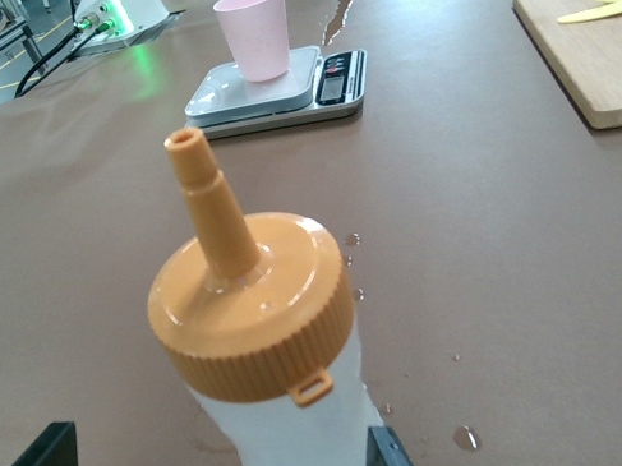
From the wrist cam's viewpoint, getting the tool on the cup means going up.
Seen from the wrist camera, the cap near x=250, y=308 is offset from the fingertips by 0.3 inches right.
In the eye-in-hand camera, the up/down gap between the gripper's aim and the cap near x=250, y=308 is 2.1 inches up.
